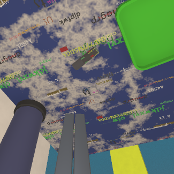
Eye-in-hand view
Would moving the gripper 0.13 meters in its pointing direction leave it still before the battery? Yes or no?

yes

sideways offset the battery vs gripper
Answer in m. Digits only. Use signs: + is left.

-0.019

